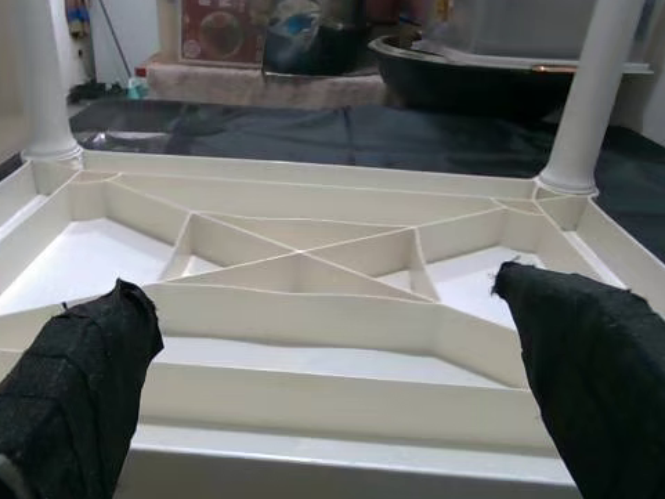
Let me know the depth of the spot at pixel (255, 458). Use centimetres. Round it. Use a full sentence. From the viewpoint of this photo, the spot at pixel (255, 458) is 19 cm away.
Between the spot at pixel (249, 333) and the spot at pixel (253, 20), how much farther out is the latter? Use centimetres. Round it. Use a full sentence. Taking the spot at pixel (249, 333) as the reference, the spot at pixel (253, 20) is farther away by 76 cm.
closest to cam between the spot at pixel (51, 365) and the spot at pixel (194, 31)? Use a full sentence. In the comparison between the spot at pixel (51, 365) and the spot at pixel (194, 31), the closer to the camera is the spot at pixel (51, 365).
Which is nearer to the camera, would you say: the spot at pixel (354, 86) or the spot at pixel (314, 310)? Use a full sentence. Between the spot at pixel (354, 86) and the spot at pixel (314, 310), the one more in the foreground is the spot at pixel (314, 310).
